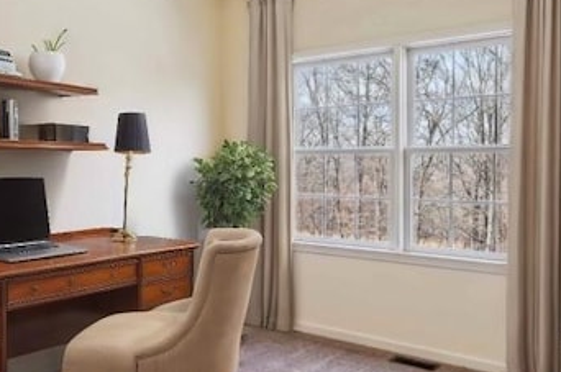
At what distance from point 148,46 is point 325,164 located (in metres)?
1.46

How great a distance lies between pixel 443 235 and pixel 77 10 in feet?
8.48

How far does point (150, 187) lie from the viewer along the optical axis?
3771mm

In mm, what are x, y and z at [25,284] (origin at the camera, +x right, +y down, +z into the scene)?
(-1018, 393, 2215)

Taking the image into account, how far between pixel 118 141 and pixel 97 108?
0.34 m

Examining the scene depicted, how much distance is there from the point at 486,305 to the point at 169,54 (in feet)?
8.32

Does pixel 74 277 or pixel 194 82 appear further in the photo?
pixel 194 82

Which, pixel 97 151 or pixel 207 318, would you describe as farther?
pixel 97 151

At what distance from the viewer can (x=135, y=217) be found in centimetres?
366

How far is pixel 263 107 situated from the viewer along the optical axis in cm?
418

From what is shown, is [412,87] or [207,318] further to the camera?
[412,87]

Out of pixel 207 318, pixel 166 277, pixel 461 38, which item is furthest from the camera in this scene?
pixel 461 38

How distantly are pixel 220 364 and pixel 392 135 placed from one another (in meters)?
2.14

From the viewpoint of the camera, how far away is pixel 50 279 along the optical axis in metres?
2.32

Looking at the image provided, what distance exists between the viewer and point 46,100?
10.0 feet

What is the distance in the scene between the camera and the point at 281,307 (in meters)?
4.13

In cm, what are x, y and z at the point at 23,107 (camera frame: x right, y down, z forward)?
(-136, -42, 295)

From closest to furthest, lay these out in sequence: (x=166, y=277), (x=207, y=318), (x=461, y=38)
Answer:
(x=207, y=318) → (x=166, y=277) → (x=461, y=38)

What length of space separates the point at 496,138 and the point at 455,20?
0.73 meters

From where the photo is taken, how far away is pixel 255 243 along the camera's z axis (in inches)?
84.5

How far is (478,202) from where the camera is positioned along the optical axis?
362 cm

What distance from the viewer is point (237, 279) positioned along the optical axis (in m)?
2.13

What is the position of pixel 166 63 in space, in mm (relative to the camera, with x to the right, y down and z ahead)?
(-780, -835, 3892)
